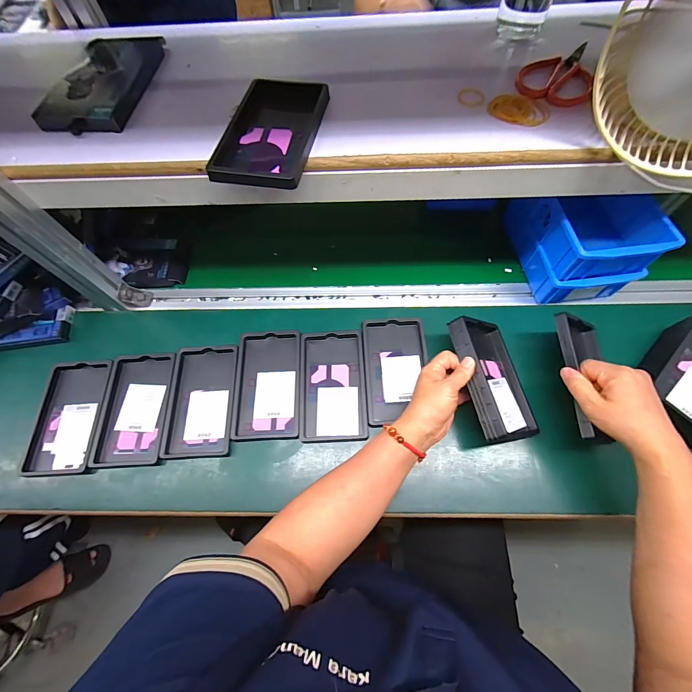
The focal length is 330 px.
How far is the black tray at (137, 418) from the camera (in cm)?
46.9
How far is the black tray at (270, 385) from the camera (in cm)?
47.7
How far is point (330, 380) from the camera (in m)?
0.464
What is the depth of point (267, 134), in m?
0.351
